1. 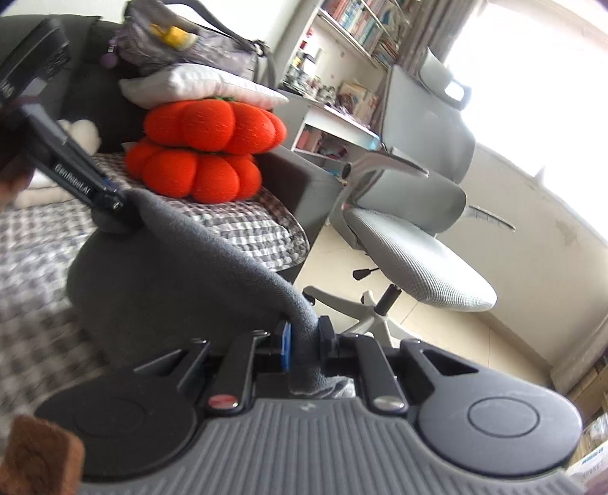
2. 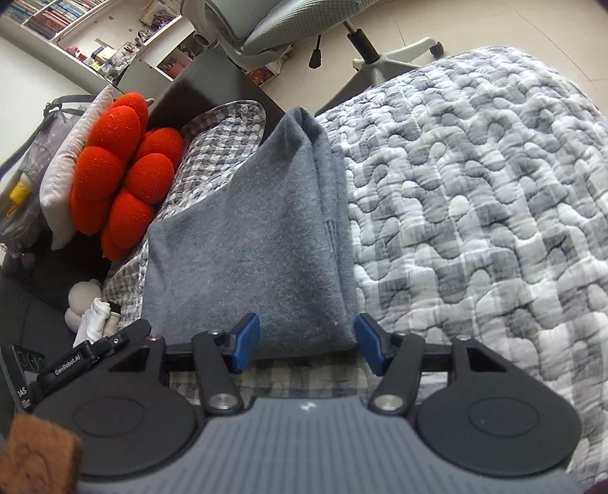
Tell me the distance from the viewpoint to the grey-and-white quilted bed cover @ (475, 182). around 14.8 centimeters
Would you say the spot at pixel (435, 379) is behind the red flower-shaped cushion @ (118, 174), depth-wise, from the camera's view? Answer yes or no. no
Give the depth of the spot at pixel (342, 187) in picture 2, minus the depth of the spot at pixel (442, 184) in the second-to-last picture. -70.9 centimeters
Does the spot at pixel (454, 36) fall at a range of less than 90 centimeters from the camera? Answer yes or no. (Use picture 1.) no
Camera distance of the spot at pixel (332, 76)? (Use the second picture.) around 117.9 centimeters
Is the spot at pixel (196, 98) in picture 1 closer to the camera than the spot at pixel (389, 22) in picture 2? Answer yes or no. yes
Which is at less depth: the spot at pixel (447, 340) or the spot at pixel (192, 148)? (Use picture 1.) the spot at pixel (192, 148)
